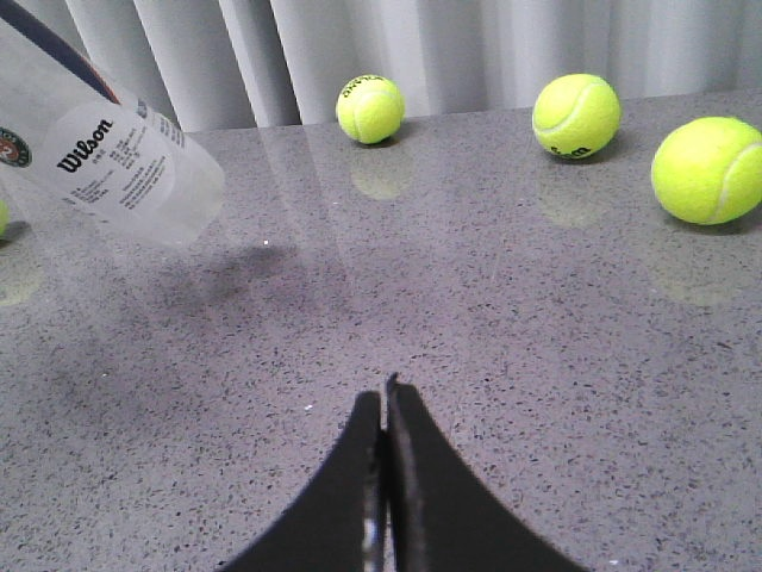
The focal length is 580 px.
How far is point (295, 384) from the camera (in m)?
0.33
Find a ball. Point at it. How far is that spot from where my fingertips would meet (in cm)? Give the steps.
Where the fingertips would meet: at (392, 433), depth: about 11.7 cm
Ball: at (707, 161), depth: about 35.0 cm
Ahead = object depth - fingertip depth = 35.0 - 11.7 = 23.3 cm
Right of the fingertips: about 19.3 cm
Down from the fingertips: about -9.7 cm
Distance = sqrt(ahead^2 + right^2 + down^2) = sqrt(23.3^2 + 19.3^2 + (-9.7)^2) = 31.8 cm
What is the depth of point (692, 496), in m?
0.23
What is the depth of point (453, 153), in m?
0.55
